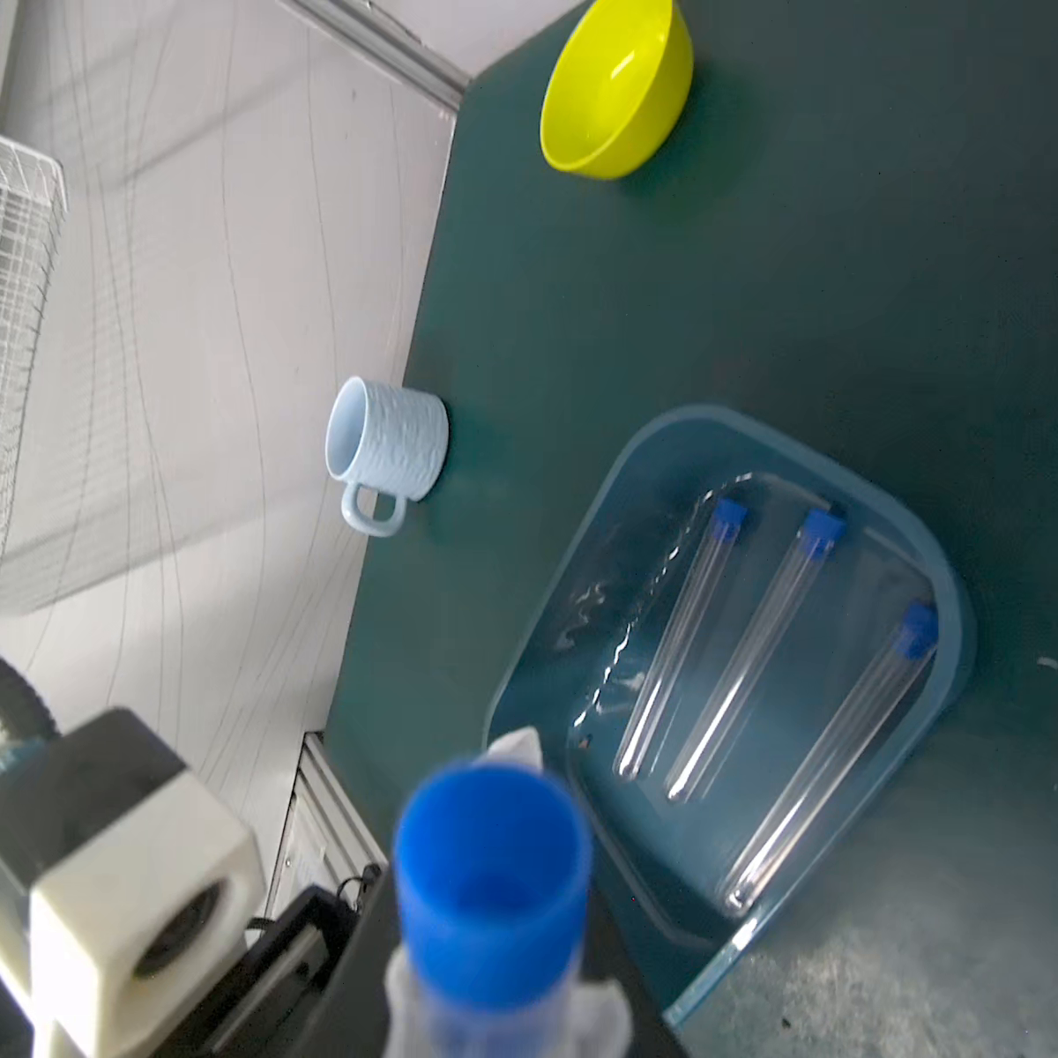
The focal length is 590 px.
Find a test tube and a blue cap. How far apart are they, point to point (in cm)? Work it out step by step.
Test tube: at (702, 751), depth ≈ 30.7 cm
Blue cap: at (920, 626), depth ≈ 24.1 cm
Offset in the image plane ≈ 9.5 cm
Depth offset = 30.7 − 24.1 = 6.6 cm
Straight-line distance = √(offset in the image plane² + depth offset²) = √(9.5² + 6.6²) = 11.6 cm
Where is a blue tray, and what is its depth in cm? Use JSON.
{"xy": [702, 450], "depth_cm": 30.4}
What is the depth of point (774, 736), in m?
0.280
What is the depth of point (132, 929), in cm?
9.7
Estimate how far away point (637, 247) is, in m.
0.407
